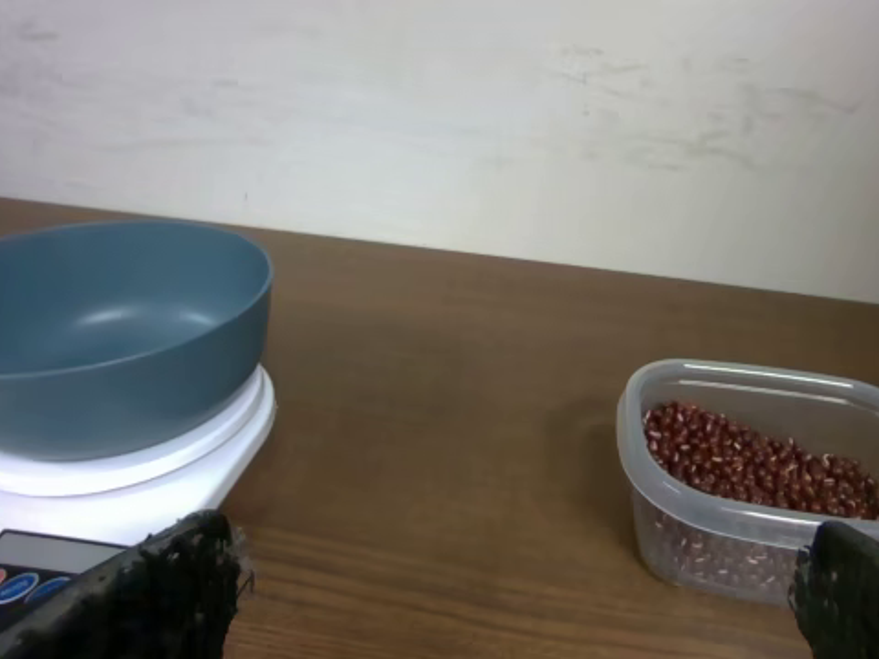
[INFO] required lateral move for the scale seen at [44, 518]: left
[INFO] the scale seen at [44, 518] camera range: 26.7 centimeters
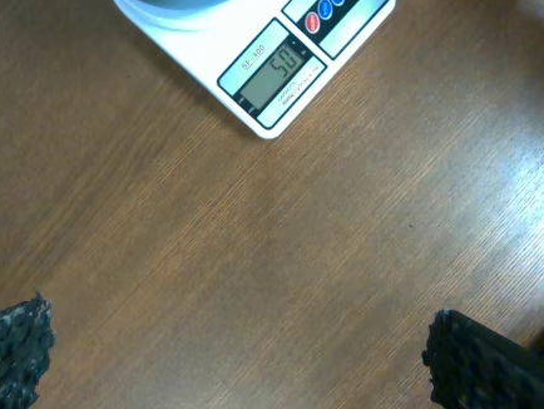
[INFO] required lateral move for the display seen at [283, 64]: right
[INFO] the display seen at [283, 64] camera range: 30.9 centimeters
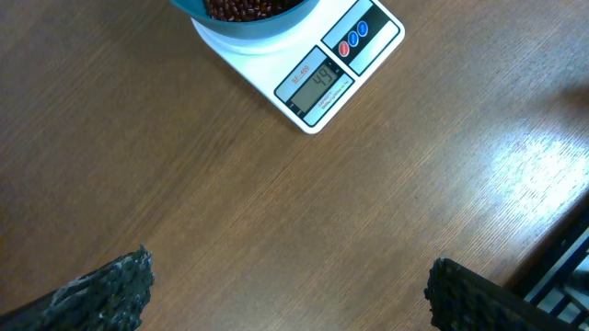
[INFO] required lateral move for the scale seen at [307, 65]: right
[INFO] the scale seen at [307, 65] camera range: 30.9 centimeters
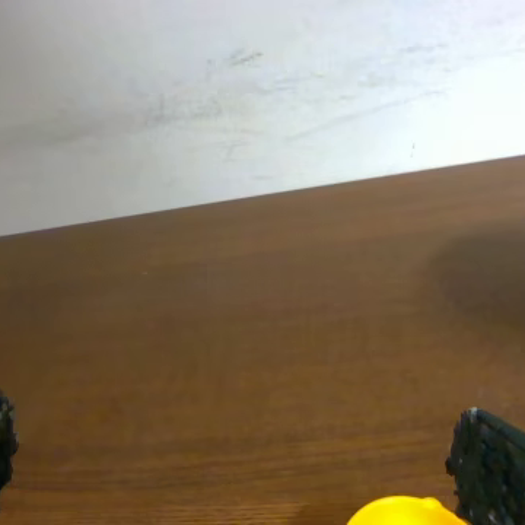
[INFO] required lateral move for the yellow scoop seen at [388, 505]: right
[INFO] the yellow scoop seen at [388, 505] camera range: 20.8 centimeters
